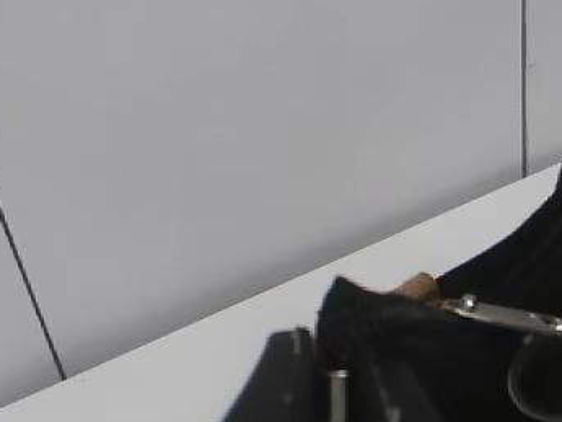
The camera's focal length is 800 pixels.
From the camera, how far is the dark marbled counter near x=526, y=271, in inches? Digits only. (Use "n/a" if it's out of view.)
n/a
Find a pale panelled wall. Give the pixel, then the depth in inches. (Use "n/a" if it's out of view.)
x=202, y=59, 19.0 inches
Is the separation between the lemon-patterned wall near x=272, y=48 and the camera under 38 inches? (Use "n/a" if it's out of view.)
n/a
What's the as-the-crow-flies distance from the spot at x=328, y=35 to the spot at x=429, y=92, in inches? Digits only.
3.9
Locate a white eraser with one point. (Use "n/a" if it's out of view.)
n/a
